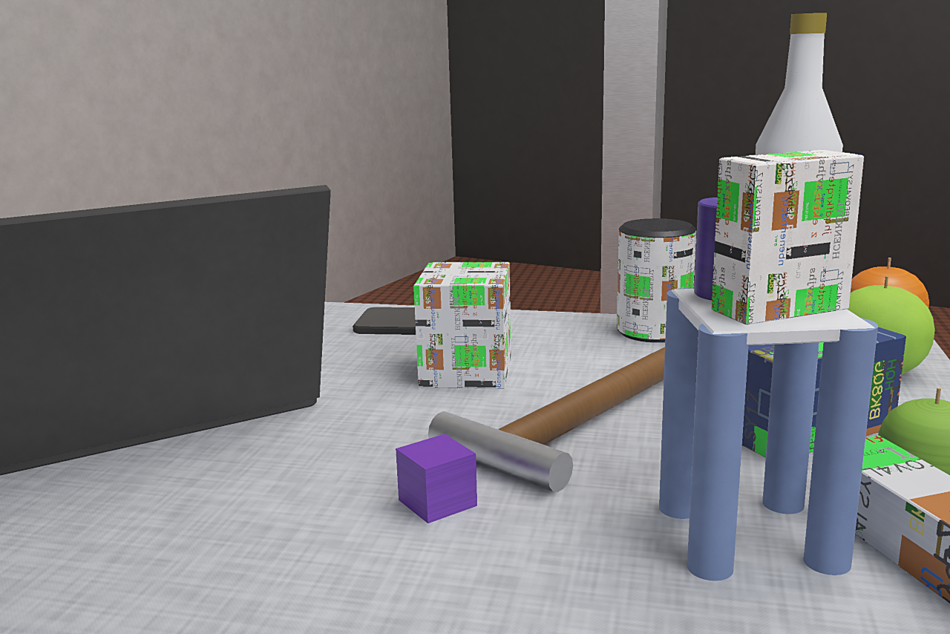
Tell me if point (743,491) is farther away than the box at (463,325).
no
Tell me if the can at (652,273) is farther away than the block at (436,477).
yes
Tell me if point (791,283) is farther away than point (765,482).
no
Tell me if point (477,430) is farther away than point (71,204).
no
